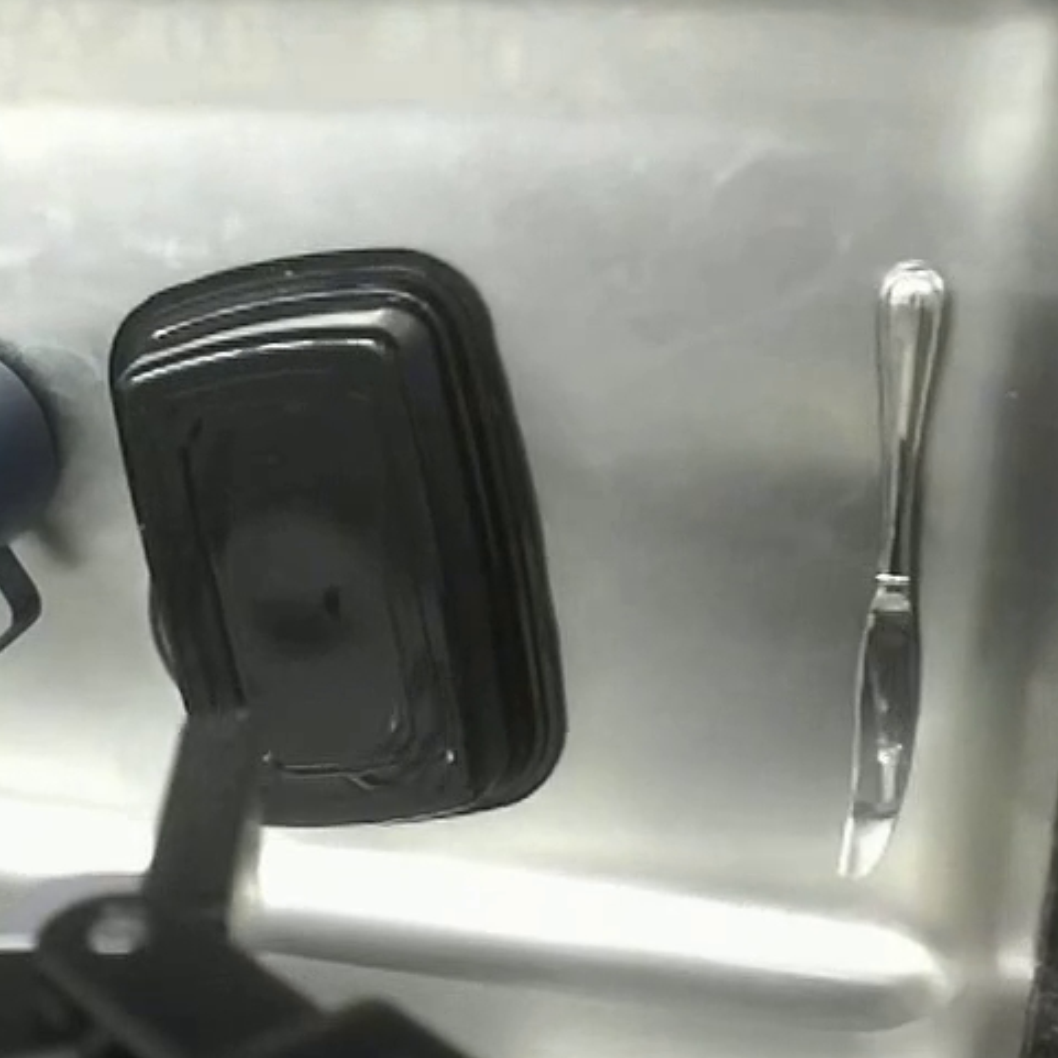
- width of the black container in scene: 5.7 in.
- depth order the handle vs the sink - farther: The handle.
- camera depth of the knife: 22.7 in.
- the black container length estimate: 8.4 in.
